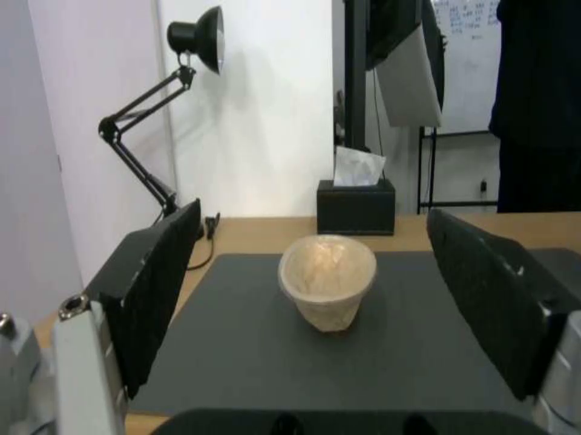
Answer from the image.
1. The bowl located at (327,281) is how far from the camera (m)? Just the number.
0.517
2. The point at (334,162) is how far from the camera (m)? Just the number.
0.874
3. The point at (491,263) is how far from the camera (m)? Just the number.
0.090
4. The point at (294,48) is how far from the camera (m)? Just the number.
0.861
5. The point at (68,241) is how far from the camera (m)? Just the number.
1.018
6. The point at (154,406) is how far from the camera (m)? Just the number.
0.353
